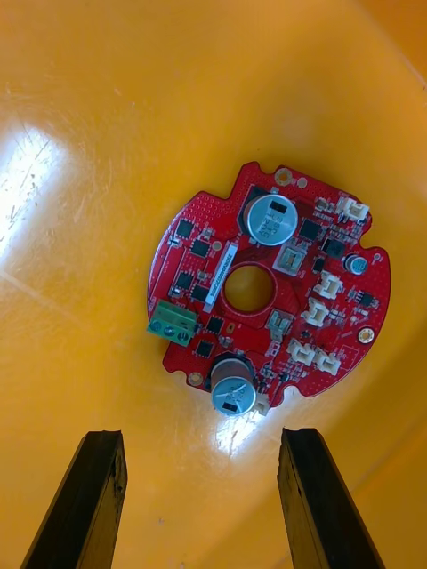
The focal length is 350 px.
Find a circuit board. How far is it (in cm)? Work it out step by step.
Pixel: (326, 303)
Opposite edges: (160, 244), (377, 334)
Apparent size = √((377 − 160)² + (334 − 244)²) = 235 px
Real size ≈ 9.0 cm
Distance from the camera = focal length × real size ÷ apparent size = 350 × 9.0 ÷ 235 = 13.4 cm
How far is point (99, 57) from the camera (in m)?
0.110
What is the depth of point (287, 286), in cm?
13.1
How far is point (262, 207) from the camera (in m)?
0.108
